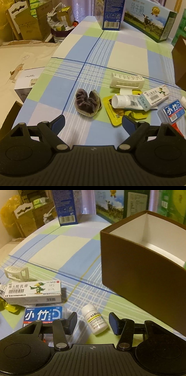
If I'm looking through this camera, how far away is the dark scrunchie located at (87,103)? In inches, please.

8.8

distance from camera to the milk carton located at (149,18)? In inches, please.

15.6

Taking depth into account, what's the distance between the spot at pixel (143,77) and the blue case located at (173,110)? In inches, please.

5.8

Looking at this photo, is the blue carton located at (113,14) or the white carton located at (156,95) farther from where the picture was taken?

blue carton

